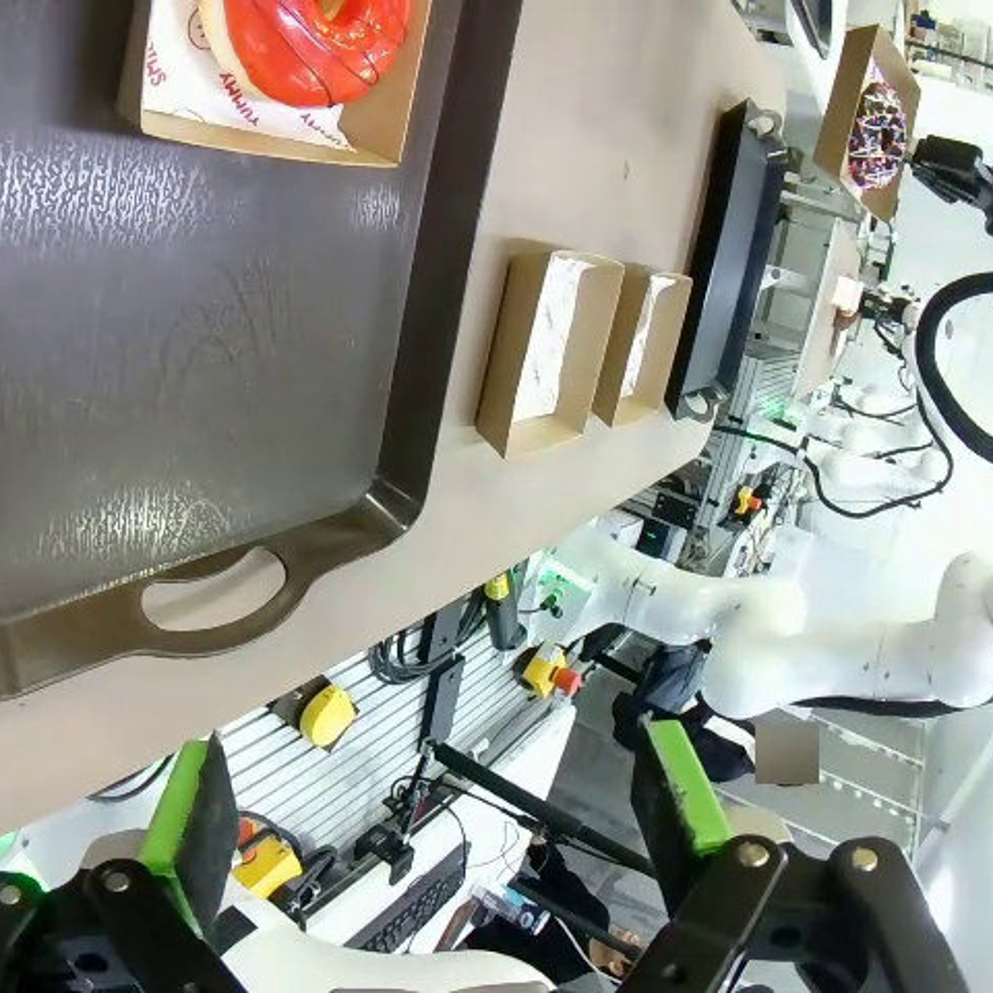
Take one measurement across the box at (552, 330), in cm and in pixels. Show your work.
Physical span: about 15.2 cm
Endpoints: (526, 452), (570, 252)
Span in pixels = sqrt((570 - 526)^2 + (452 - 252)^2) = 205 px
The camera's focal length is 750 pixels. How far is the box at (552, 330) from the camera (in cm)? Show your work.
Depth = focal length * physical span / span in pixels = 750 * 15.2 / 205 = 55.6 cm
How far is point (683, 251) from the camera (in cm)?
74.0
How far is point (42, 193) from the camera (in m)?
0.213
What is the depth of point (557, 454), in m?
0.648
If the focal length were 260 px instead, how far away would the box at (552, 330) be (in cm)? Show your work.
Depth = focal length * physical span / span in pixels = 260 * 15.2 / 205 = 19.3 cm
